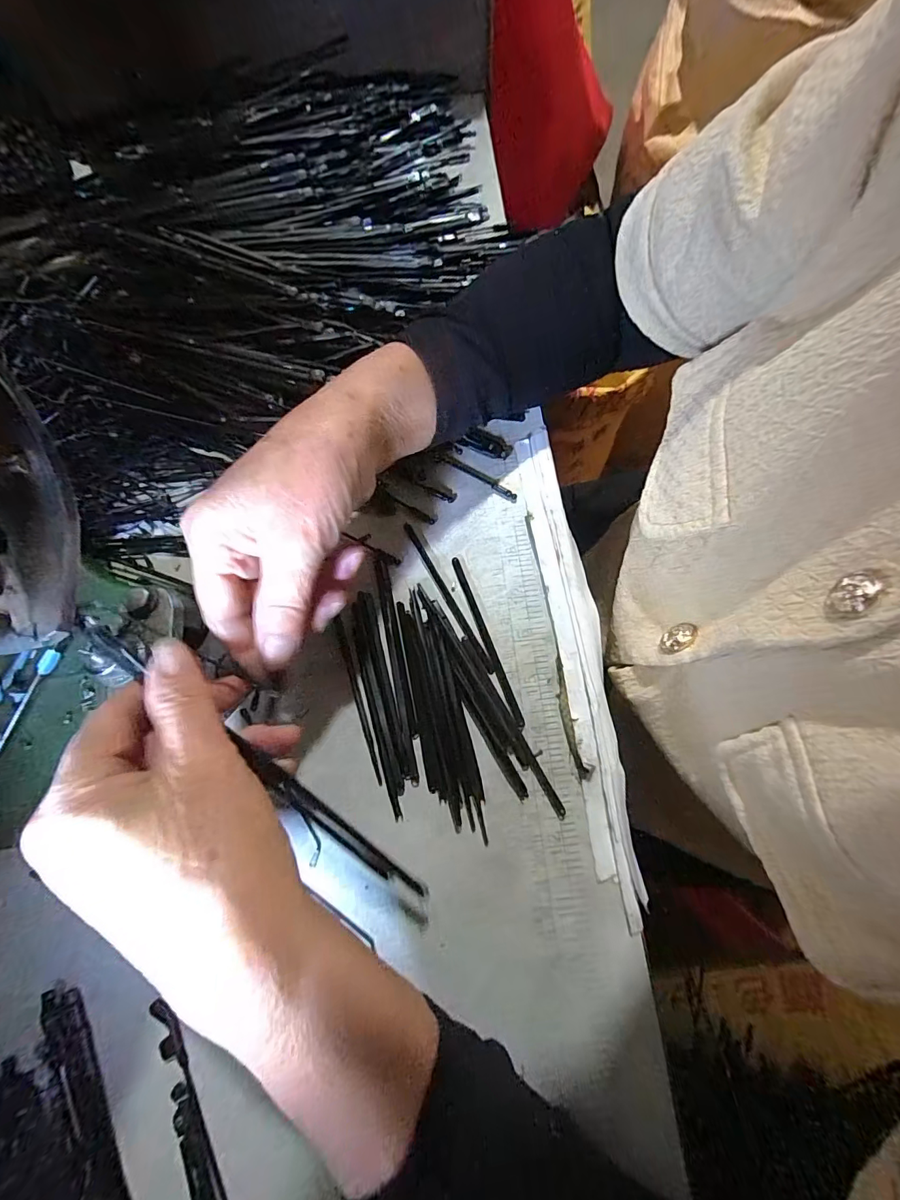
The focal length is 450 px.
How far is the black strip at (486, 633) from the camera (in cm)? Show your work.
Endpoints: (453, 558), (522, 728)
Physical span: about 10.1 cm
Span in the image = sqrt((522 - 453)^2 + (728 - 558)^2) = 183 px
Depth = focal length * physical span / span in the image = 450 * 10.1 / 183 = 24.8 cm
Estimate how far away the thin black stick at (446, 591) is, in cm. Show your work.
Endpoints: (405, 524), (491, 672)
Physical span: about 9.7 cm
Span in the image = sqrt((491 - 405)^2 + (672 - 524)^2) = 171 px
Depth = focal length * physical span / span in the image = 450 * 9.7 / 171 = 25.5 cm
